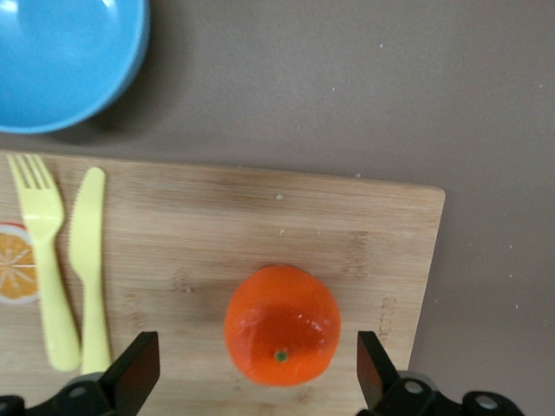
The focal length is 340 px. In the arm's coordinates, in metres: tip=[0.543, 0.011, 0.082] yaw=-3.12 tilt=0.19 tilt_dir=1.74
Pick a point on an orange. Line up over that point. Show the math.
Orange: pixel (283, 325)
Spot straight below the gripper: (260, 306)
Offset right in the picture ≈ 0.013 m
Offset up in the picture ≈ -0.009 m
Picture right, in the arm's axes = (cos(yaw), sin(yaw)) = (cos(-3.12), sin(-3.12)) = (-1.000, -0.022)
Picture up, in the arm's axes = (-sin(yaw), cos(yaw)) = (0.022, -1.000)
Move = offset right · picture right + offset up · picture up = 0.013 · (-1.000, -0.022) + (-0.009) · (0.022, -1.000) = (-0.013, 0.009) m
New position = tip + move = (0.543, 0.011) + (-0.013, 0.009) = (0.530, 0.020) m
Length of the move = √((-0.013)² + 0.009²) = 0.016 m
Lined up already (within 0.02 m)? 0.016 < 0.02, so yes
